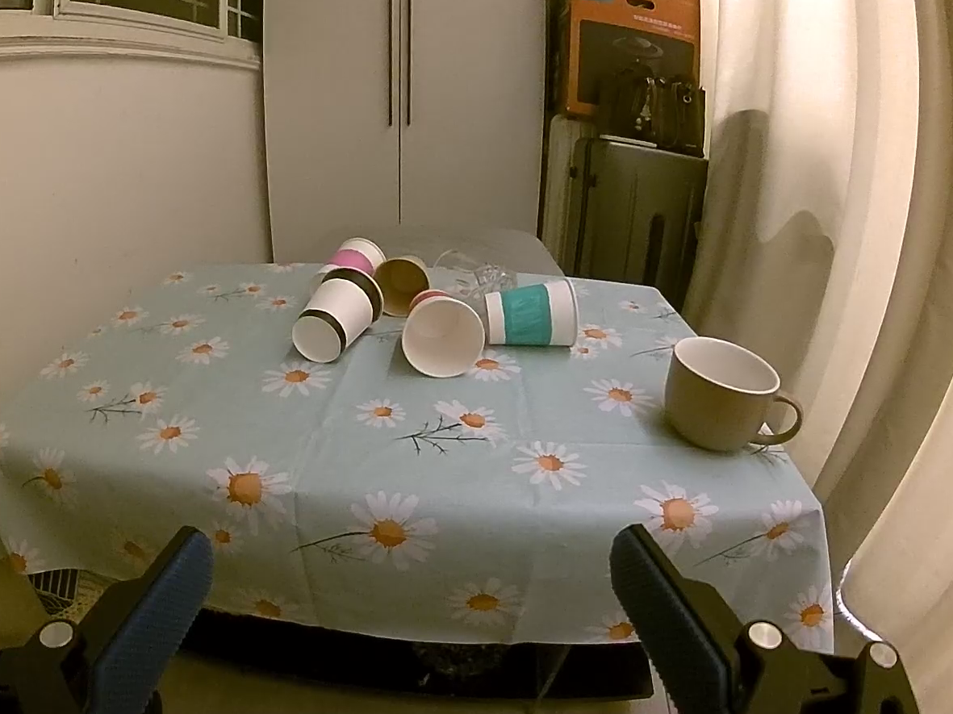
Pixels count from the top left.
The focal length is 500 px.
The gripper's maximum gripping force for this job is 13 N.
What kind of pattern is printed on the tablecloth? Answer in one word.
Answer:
Floral
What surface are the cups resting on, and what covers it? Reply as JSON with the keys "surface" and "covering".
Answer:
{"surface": "table", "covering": "tablecloth"}
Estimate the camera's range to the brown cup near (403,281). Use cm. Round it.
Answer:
58
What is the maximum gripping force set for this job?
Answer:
The maximum gripping force is 13 N.
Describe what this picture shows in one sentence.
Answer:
A robot gripper faces a table with several paper cups lying on their sides, some clear items behind them, and an upright mug on the right.
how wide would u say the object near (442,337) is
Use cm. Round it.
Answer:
8
